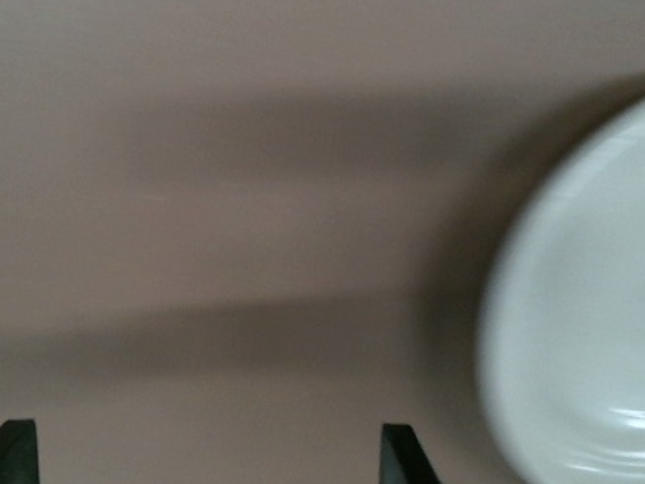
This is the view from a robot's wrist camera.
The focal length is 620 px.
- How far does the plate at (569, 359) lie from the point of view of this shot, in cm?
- 26.8 cm
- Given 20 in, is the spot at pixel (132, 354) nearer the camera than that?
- yes
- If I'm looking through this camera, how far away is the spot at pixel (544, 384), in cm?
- 26.8 cm
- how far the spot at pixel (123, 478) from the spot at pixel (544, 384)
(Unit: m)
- 0.184 m
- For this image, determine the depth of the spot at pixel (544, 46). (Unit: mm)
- 229 mm
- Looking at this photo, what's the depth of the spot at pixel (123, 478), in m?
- 0.264 m
